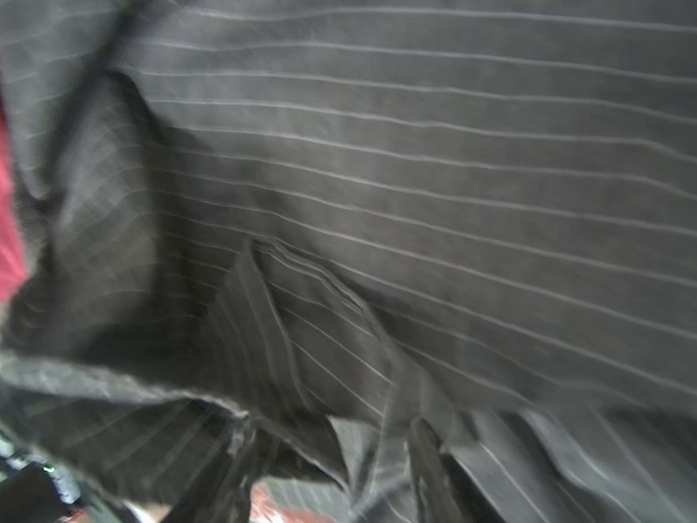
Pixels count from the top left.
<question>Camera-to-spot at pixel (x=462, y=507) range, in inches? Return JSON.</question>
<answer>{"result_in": 2.4}</answer>
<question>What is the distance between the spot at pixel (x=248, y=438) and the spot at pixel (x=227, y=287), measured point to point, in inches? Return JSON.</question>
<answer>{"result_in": 3.1}</answer>
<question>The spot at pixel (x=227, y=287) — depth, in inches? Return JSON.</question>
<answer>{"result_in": 5.7}</answer>
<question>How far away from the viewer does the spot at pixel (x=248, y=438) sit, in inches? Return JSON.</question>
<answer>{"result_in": 3.2}</answer>
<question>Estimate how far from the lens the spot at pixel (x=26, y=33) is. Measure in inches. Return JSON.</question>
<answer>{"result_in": 4.4}</answer>
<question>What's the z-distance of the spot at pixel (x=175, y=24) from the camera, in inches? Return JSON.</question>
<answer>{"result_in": 4.7}</answer>
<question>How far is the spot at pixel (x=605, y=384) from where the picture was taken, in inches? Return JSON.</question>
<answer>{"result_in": 4.2}</answer>
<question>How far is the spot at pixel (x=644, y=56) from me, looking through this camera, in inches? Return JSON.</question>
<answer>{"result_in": 3.6}</answer>
